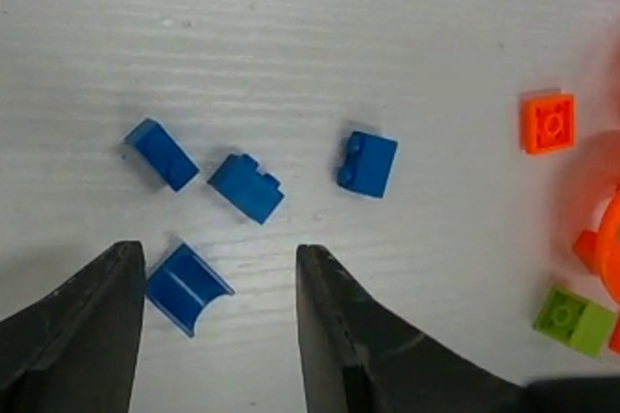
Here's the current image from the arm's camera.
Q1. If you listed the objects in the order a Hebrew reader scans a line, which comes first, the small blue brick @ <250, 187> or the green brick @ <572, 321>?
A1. The green brick

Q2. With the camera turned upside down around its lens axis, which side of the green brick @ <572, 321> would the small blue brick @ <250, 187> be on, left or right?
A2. Right

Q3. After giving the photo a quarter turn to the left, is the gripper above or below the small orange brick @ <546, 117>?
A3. Below

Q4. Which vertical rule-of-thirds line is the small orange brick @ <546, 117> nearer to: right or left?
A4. Right

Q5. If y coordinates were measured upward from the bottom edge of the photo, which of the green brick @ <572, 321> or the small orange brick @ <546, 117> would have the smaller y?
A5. The green brick

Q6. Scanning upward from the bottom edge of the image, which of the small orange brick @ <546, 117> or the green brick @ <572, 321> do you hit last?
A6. The small orange brick

